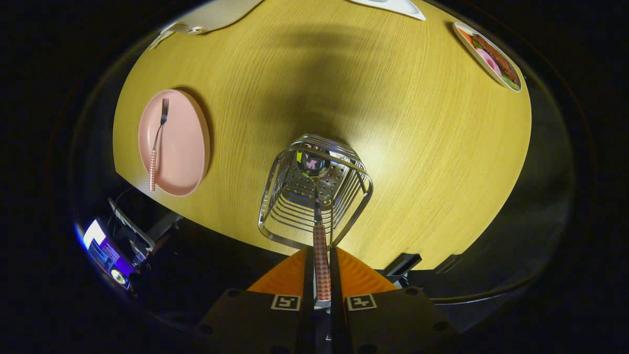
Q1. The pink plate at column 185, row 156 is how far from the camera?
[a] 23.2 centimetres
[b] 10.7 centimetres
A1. [a] 23.2 centimetres

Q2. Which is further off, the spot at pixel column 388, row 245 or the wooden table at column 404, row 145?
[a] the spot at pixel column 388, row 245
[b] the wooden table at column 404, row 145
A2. [a] the spot at pixel column 388, row 245

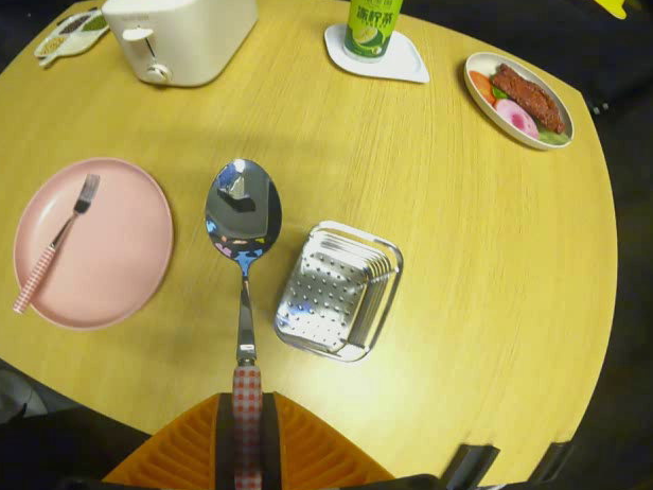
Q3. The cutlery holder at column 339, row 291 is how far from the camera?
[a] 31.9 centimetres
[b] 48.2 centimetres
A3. [a] 31.9 centimetres

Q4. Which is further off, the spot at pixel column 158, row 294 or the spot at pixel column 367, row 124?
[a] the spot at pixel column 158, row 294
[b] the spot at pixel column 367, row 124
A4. [b] the spot at pixel column 367, row 124

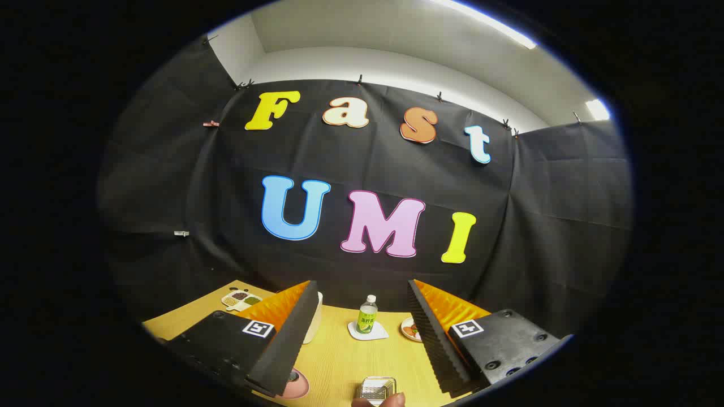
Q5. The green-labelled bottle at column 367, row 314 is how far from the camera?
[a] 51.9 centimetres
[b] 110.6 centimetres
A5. [a] 51.9 centimetres

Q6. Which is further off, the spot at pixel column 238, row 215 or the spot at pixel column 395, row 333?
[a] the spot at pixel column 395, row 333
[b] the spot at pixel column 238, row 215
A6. [b] the spot at pixel column 238, row 215

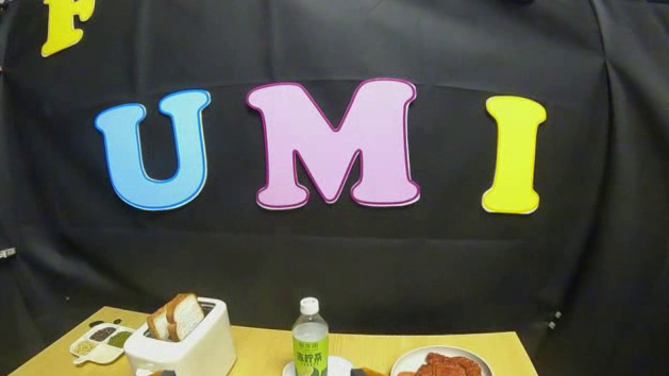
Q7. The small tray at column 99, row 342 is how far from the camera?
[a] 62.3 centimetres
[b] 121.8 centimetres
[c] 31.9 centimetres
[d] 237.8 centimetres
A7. [a] 62.3 centimetres

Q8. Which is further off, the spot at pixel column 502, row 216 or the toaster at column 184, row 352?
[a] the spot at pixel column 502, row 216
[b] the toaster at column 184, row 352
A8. [a] the spot at pixel column 502, row 216

